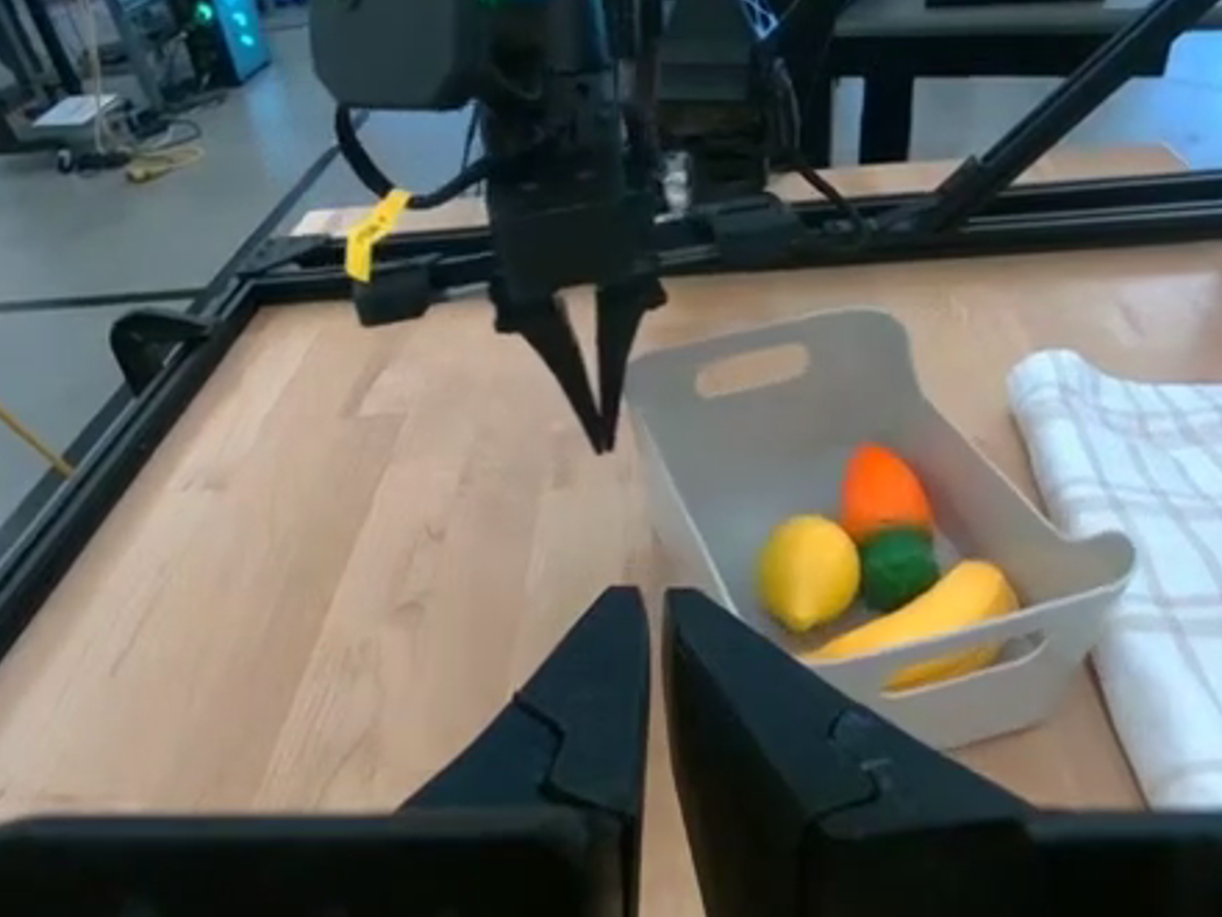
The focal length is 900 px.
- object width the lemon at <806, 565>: 0.044 m.
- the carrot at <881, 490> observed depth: 0.389 m.
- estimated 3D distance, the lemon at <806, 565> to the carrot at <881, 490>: 0.055 m.
